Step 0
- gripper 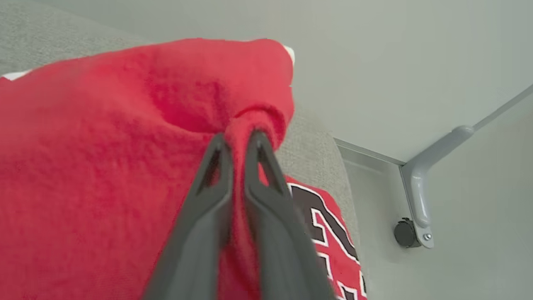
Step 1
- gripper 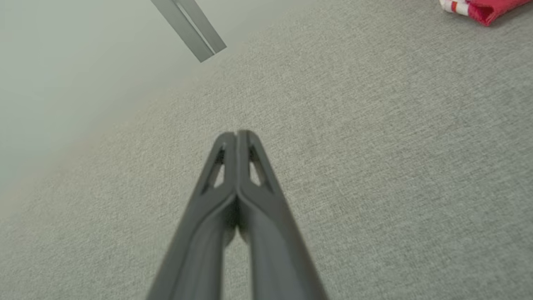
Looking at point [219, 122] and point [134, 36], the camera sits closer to point [219, 122].
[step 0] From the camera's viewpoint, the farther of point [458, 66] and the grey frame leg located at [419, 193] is the grey frame leg located at [419, 193].
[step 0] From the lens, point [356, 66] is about 64.8cm away.
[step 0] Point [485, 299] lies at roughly 86.7cm from the camera.
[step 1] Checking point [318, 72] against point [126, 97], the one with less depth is point [318, 72].
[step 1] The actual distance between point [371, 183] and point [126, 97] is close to 78.3cm.
